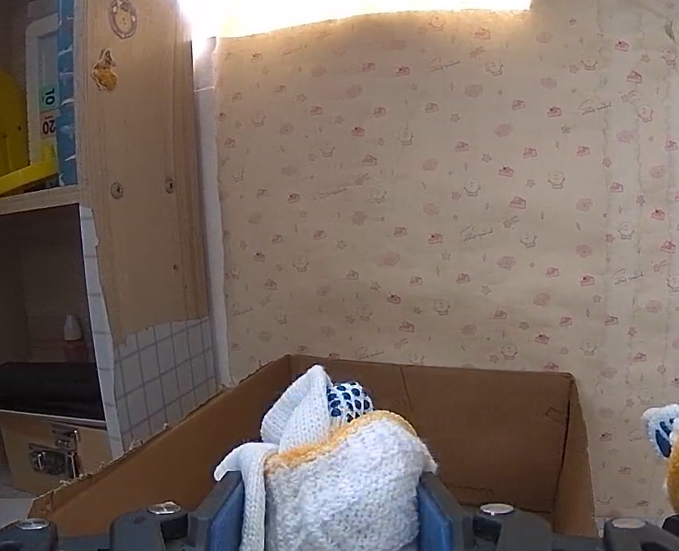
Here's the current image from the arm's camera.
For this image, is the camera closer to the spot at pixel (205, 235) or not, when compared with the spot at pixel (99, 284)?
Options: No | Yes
No

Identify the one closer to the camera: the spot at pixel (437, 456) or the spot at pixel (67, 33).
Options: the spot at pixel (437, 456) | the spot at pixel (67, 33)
the spot at pixel (67, 33)

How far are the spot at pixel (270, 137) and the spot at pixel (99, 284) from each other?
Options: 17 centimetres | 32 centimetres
17 centimetres

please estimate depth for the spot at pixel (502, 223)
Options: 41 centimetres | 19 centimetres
41 centimetres

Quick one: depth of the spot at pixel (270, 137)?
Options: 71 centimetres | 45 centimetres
45 centimetres

